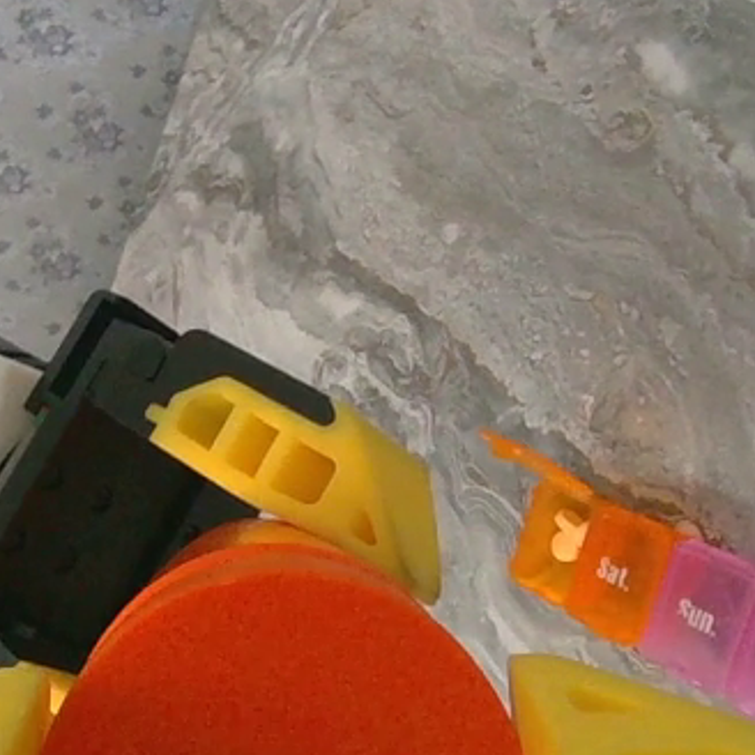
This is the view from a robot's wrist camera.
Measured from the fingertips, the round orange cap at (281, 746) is 1.0 cm away.
